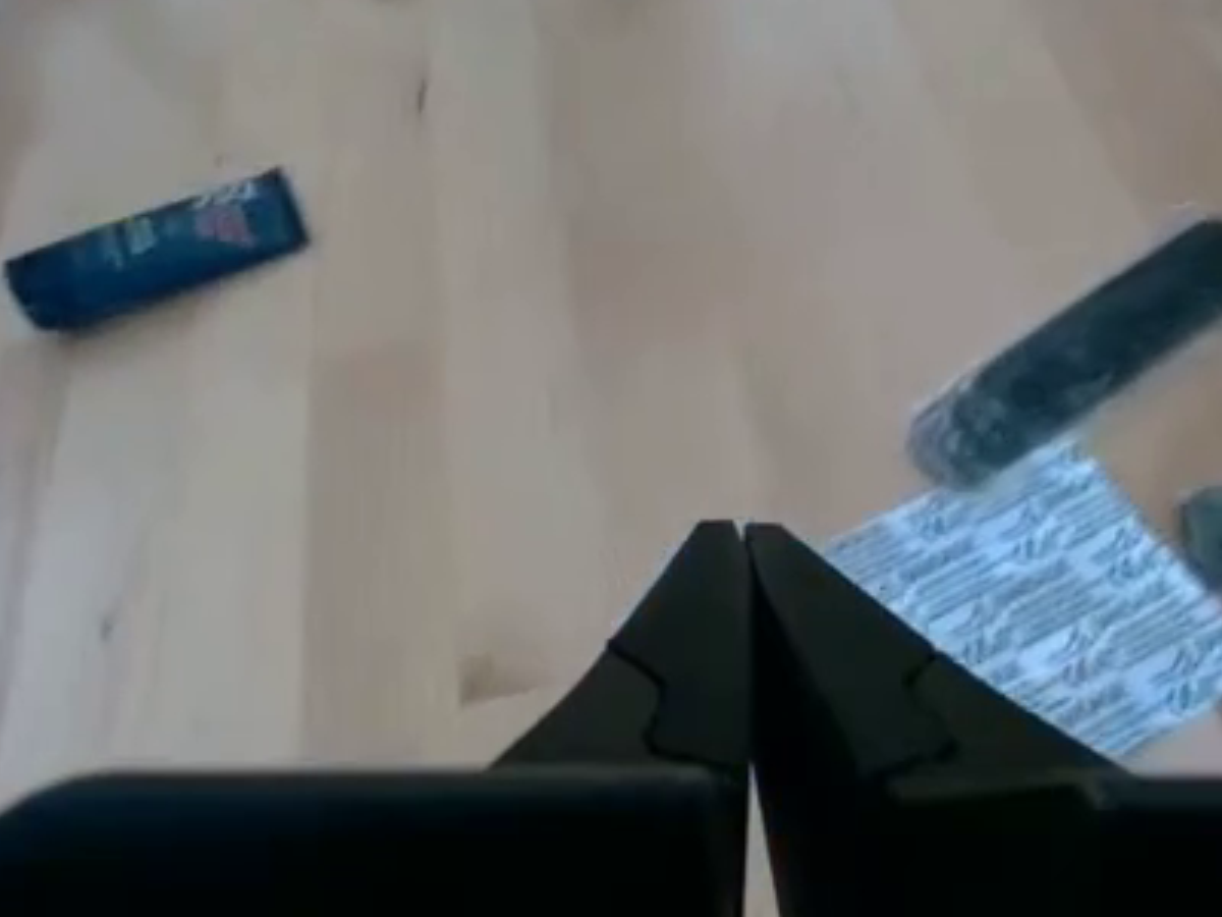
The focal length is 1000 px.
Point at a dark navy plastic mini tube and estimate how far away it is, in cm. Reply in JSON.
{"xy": [142, 258], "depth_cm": 35.9}
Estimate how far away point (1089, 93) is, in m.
0.35
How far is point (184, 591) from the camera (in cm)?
30.4
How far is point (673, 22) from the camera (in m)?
0.41
